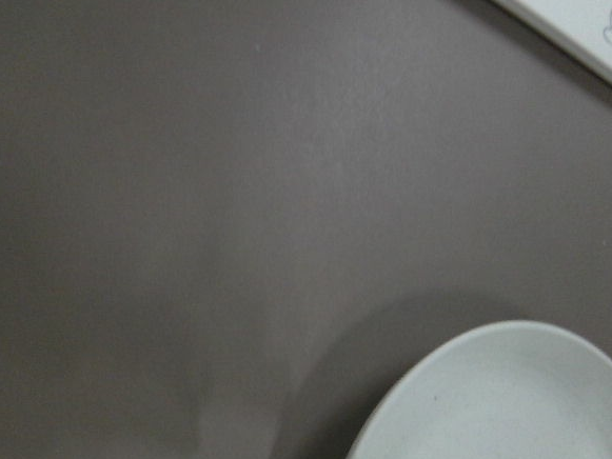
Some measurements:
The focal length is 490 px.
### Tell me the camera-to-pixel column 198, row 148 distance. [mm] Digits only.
201

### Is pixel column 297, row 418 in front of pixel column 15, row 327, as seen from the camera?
no

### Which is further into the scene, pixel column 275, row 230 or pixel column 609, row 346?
pixel column 609, row 346

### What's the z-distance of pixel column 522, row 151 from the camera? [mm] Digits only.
274

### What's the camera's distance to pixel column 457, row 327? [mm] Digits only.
232

